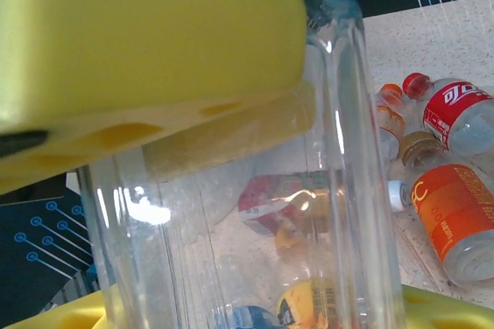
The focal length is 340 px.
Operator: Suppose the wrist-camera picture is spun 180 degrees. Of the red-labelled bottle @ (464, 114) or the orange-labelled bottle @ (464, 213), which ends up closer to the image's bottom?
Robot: The red-labelled bottle
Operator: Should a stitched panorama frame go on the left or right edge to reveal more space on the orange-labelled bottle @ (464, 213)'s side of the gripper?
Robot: Right
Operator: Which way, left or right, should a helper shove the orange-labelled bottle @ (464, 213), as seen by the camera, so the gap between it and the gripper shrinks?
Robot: Left
